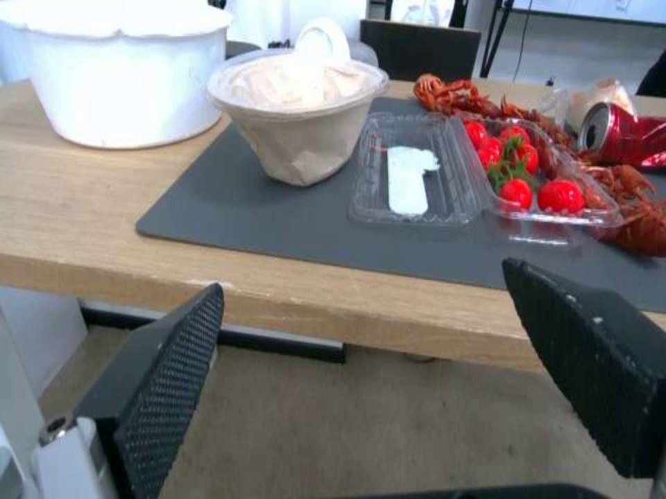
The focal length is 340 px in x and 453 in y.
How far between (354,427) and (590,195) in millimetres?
915

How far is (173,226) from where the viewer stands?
263 mm

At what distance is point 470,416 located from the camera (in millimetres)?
1129

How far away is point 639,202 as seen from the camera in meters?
0.288

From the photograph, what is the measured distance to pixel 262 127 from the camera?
0.260 m

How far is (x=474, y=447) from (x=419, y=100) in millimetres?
881

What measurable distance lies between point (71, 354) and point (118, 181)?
1096 millimetres

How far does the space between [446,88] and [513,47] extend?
7.369 feet

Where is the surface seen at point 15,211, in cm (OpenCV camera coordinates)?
(-25.2, -2.5, 26.9)

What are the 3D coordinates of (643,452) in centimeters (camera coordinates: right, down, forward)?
(6.4, 3.1, 7.0)

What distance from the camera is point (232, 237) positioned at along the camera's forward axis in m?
0.257

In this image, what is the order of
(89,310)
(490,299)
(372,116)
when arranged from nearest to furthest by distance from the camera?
1. (490,299)
2. (372,116)
3. (89,310)

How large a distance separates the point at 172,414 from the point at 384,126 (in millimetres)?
382

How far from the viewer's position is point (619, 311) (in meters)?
0.081

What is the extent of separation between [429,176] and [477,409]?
1006 millimetres

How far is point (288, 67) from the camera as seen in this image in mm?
377

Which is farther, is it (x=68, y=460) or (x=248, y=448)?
(x=248, y=448)

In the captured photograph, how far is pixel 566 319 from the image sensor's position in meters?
0.088

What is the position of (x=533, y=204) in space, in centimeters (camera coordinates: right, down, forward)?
(17.7, -3.2, 29.8)

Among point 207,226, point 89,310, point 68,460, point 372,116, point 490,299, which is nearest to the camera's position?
point 68,460

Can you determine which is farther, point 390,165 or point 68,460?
point 390,165

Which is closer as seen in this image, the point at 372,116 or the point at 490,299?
the point at 490,299

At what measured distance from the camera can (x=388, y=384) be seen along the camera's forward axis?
117.9 centimetres
